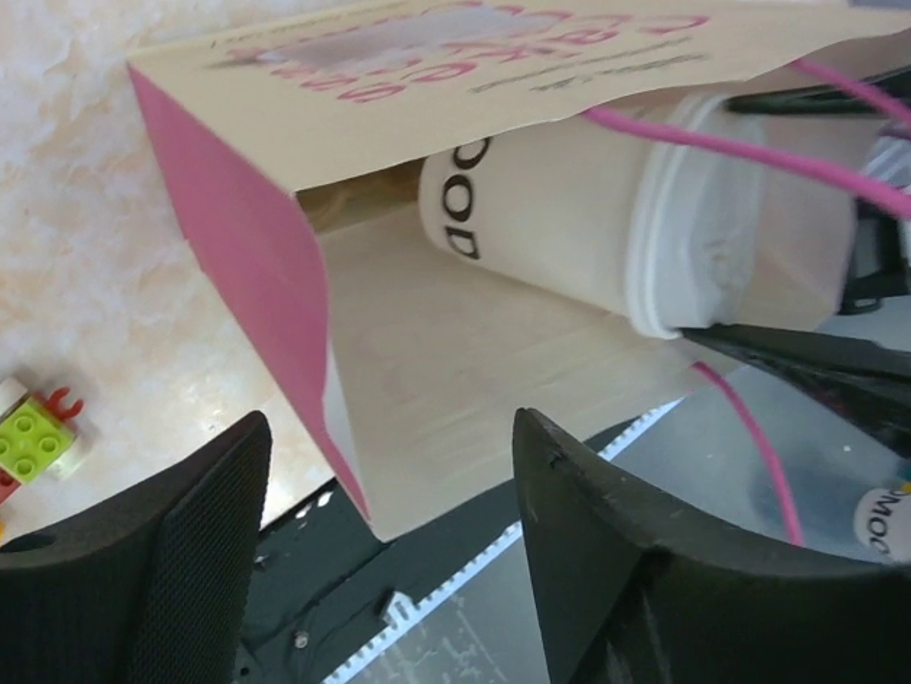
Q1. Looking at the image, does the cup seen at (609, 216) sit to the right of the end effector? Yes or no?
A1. Yes

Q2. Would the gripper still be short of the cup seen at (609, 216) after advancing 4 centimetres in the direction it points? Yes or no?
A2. Yes

